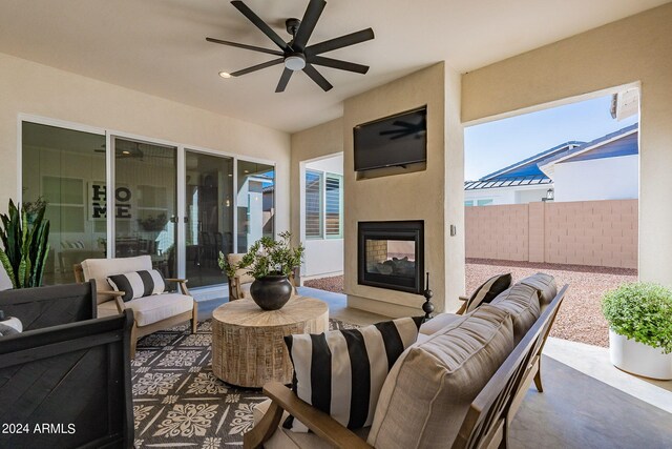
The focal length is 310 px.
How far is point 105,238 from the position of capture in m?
3.85

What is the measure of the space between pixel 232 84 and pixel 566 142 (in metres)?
9.96

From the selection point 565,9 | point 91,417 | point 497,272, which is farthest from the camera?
point 497,272

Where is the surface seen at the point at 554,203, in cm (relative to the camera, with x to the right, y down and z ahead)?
(501, -48, 707)

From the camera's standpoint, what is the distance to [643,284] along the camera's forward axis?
7.98 feet

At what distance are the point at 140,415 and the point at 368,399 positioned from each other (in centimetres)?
168

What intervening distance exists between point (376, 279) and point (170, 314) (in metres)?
2.41

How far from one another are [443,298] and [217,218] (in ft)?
11.7

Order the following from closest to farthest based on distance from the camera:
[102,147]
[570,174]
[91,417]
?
[91,417], [102,147], [570,174]

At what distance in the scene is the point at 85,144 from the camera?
3.72m

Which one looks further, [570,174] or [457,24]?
[570,174]

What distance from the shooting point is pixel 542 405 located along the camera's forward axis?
1.99m

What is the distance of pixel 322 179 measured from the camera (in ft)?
22.5

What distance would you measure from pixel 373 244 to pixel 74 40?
3.82 m

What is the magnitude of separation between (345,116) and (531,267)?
525 cm

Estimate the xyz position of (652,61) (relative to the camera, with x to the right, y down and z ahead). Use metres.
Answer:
(2.60, -1.33, 2.54)

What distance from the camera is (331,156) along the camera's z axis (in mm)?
5340

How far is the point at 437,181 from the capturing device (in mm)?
3498

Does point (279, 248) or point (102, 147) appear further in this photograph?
point (102, 147)

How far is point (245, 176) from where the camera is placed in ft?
17.4

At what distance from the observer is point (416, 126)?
3703 mm

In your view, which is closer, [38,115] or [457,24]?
[457,24]

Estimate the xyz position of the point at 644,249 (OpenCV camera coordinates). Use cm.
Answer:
(256, 21, 257)
